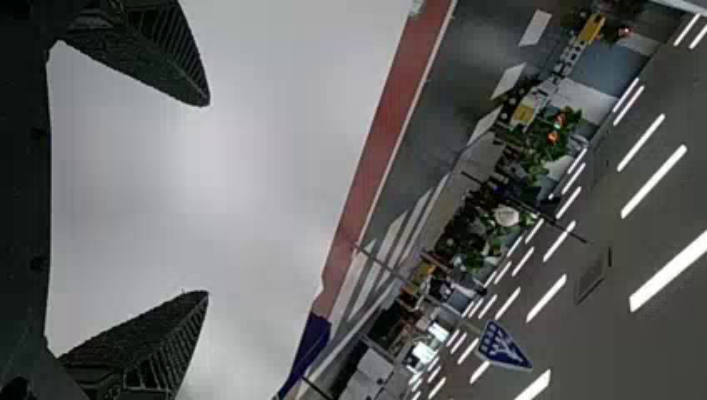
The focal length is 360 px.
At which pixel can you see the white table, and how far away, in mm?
(242, 182), 353 mm

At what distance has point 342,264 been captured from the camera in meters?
4.16

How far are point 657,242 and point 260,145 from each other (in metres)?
5.24

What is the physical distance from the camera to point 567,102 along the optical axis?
12718 millimetres

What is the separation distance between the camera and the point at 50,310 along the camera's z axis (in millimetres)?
250

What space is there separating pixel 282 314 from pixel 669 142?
7.26 meters

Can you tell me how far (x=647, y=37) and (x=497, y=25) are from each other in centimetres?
1103.4

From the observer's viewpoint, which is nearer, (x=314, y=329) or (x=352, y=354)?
(x=314, y=329)

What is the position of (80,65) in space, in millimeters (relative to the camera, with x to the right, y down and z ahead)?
(-143, -69, 187)

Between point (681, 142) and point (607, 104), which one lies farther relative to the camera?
point (607, 104)

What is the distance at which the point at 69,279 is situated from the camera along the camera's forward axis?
0.25m

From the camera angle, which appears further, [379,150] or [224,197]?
[379,150]

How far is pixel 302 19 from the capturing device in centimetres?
30.2

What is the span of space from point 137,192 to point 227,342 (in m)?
0.35

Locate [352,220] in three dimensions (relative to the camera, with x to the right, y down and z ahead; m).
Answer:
(-0.011, 0.228, 3.689)

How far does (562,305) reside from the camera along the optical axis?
5.72 meters

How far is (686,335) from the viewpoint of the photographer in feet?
9.36

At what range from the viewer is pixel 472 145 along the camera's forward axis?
23.082ft
